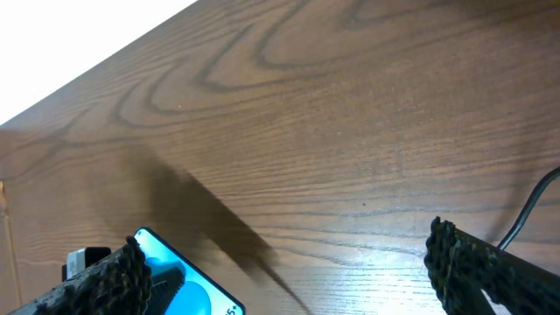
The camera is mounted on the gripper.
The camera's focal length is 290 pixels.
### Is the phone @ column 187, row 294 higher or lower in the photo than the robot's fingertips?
lower

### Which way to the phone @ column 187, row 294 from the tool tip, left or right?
left

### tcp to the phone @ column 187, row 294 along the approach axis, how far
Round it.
about 0.14 m

